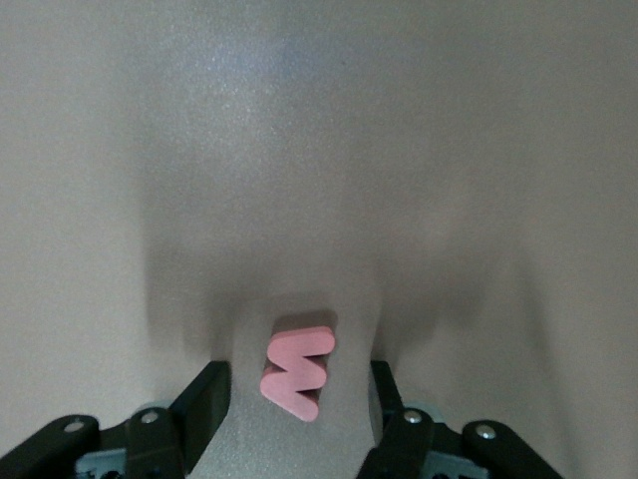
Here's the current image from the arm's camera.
- What distance separates the pink letter at pixel (298,372) from the camera (centimetres)?
- 14.4 cm
- What distance separates the point at (464,175) from the camera (centimetres)?
- 14.4 cm
- What distance separates the point at (100,221) from the camera (centimetres)?
- 14.3 cm
